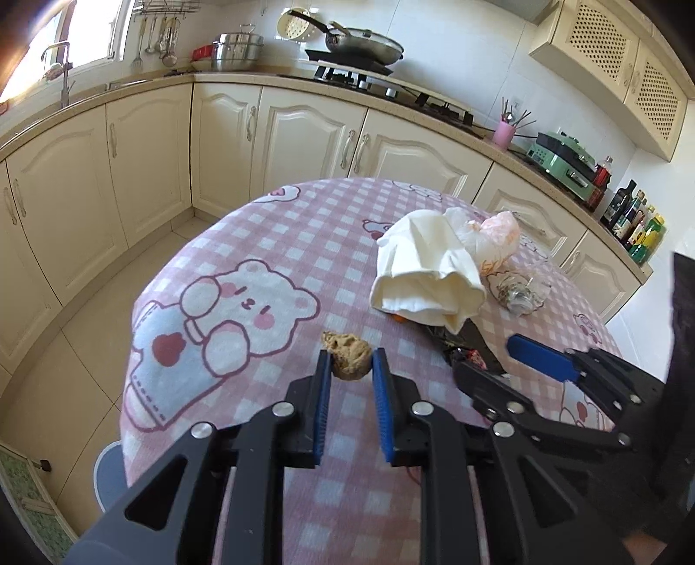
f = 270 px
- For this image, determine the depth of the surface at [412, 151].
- Roughly 71.3 cm from the viewpoint.
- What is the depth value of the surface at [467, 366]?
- Approximately 13.1 cm.
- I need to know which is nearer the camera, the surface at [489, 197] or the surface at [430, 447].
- the surface at [430, 447]
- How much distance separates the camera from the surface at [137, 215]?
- I'd say 86.8 cm.
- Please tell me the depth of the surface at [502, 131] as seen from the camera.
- Somewhere near 84.5 cm.
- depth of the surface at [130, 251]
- 91.4 cm, roughly.
